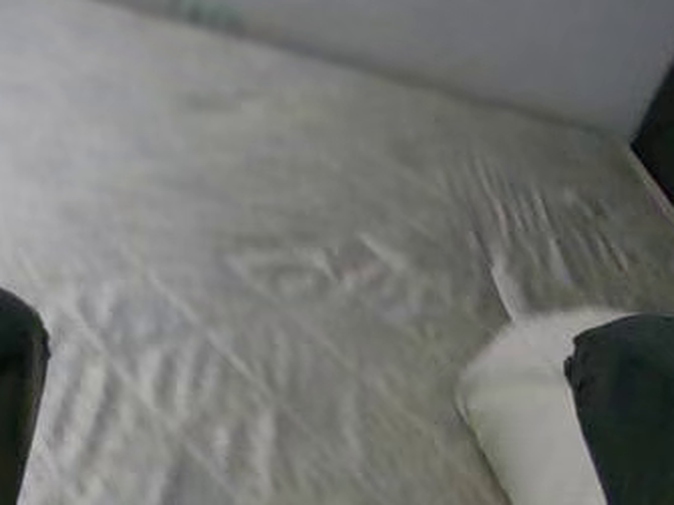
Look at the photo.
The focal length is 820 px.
please estimate depth for the point at (312, 308)
Give it in mm. 799 millimetres
For my depth test, please say which of the point at (419, 260) and the point at (81, 461) is the farther object. The point at (419, 260)
The point at (33, 123) and the point at (73, 371): which one is nearer to the camera? The point at (73, 371)
How far does the camera sit from the point at (272, 180) (mm)? 999 millimetres
How far off is the point at (73, 371) from the point at (312, 308) (mm)? 256 millimetres
